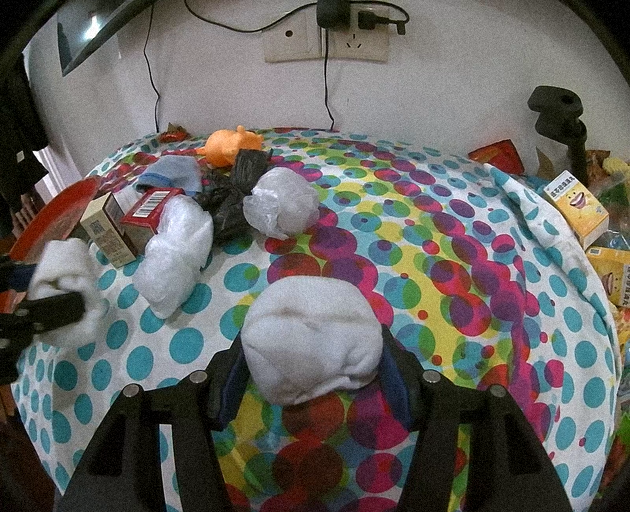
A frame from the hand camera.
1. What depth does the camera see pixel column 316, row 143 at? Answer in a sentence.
Pixel column 316, row 143 sits 11.4 inches from the camera.
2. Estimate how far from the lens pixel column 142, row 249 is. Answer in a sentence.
From the viewpoint of this photo, pixel column 142, row 249 is 6.5 inches away.
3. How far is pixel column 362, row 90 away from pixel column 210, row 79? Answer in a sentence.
The distance separating pixel column 362, row 90 and pixel column 210, row 79 is roughly 9.8 inches.
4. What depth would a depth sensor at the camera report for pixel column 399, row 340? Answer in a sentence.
From the lens, pixel column 399, row 340 is about 4.9 inches away.
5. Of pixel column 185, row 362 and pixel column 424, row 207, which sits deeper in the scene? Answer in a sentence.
Between pixel column 185, row 362 and pixel column 424, row 207, the greater distance from the camera belongs to pixel column 424, row 207.
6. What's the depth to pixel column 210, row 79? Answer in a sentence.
In camera coordinates, pixel column 210, row 79 has a depth of 11.2 inches.
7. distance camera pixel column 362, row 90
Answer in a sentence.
Seen from the camera, pixel column 362, row 90 lies at a depth of 10.1 inches.
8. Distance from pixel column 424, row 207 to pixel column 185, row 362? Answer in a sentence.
Pixel column 185, row 362 and pixel column 424, row 207 are 8.6 inches apart.
